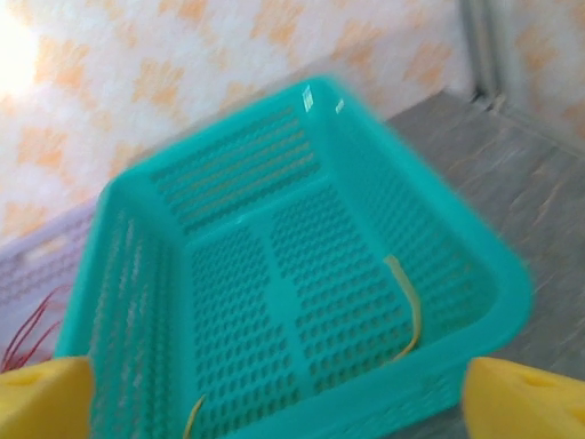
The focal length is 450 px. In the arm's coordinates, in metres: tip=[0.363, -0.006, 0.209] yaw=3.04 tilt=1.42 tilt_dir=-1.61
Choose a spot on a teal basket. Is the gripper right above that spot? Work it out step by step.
Teal basket: pixel (480, 329)
Spot straight below the gripper: below the image
Offset right in the image ~ 0.049 m
Offset up in the image ~ 0.061 m
Image right, in the arm's axes = (cos(yaw), sin(yaw)) = (cos(3.04), sin(3.04)) = (-0.995, 0.101)
Image up, in the arm's axes = (-sin(yaw), cos(yaw)) = (-0.101, -0.995)
Move = offset right * image right + offset up * image up = 0.049 * (-0.995, 0.101) + 0.061 * (-0.101, -0.995) = (-0.055, -0.056) m
New position = tip + move = (0.363, -0.006) + (-0.055, -0.056) = (0.308, -0.062) m
Distance to move = sqrt((-0.055)**2 + (-0.056)**2) = 0.078 m
Lined up (within 0.02 m)? 0.078 >= 0.02, so no
